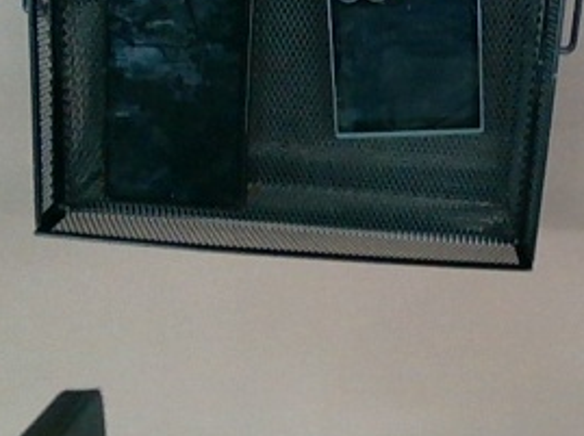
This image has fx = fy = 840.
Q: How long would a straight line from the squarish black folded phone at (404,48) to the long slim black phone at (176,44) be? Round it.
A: Approximately 11 cm.
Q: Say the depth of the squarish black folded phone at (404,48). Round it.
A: Approximately 39 cm.
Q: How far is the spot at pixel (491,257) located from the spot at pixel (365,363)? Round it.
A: About 21 cm apart.
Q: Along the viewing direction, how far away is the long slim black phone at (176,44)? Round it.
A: That's 42 cm.
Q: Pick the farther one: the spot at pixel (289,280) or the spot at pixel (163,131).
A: The more distant is the spot at pixel (289,280).
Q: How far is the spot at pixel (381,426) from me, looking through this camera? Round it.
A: About 62 cm from the camera.
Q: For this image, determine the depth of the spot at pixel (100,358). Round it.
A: I'd estimate 63 cm.
